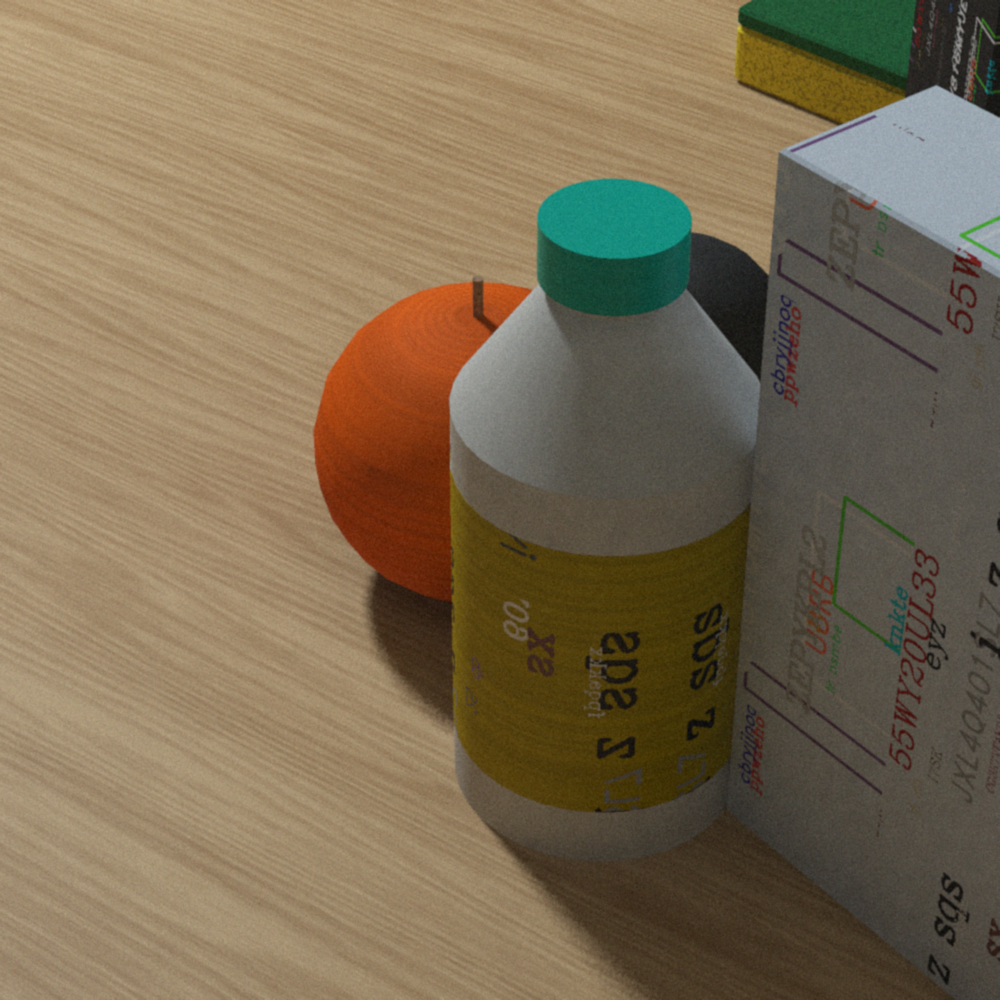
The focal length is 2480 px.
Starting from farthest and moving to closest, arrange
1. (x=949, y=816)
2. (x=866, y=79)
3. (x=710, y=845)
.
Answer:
1. (x=866, y=79)
2. (x=710, y=845)
3. (x=949, y=816)

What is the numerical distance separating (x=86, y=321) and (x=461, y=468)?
0.242 m

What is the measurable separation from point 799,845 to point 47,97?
411mm

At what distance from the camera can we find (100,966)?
0.518 metres

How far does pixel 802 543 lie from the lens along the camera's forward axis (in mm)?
492

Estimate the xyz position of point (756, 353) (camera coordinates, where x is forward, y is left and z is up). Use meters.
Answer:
(0.631, -0.065, 0.037)

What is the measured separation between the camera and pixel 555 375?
1.584 feet

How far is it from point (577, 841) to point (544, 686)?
44 mm

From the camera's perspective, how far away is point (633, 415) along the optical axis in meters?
0.481

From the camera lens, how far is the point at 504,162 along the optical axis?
78.5cm

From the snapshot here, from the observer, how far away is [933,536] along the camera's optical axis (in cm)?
45.8

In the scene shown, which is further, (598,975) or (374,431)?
(374,431)

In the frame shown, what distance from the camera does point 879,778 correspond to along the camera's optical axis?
502mm

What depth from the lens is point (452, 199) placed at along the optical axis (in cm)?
76.6

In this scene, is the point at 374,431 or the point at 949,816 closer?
the point at 949,816

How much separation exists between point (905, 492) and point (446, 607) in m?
0.177

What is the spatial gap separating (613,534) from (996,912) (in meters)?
0.106

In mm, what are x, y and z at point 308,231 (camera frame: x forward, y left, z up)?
(751, 58, 81)

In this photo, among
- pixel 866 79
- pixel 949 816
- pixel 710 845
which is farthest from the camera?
pixel 866 79

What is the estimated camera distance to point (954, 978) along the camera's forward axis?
1.664 feet

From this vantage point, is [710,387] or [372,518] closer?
[710,387]

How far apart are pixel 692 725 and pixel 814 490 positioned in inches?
2.71

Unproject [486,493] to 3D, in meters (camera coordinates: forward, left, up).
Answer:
(0.495, 0.003, 0.001)
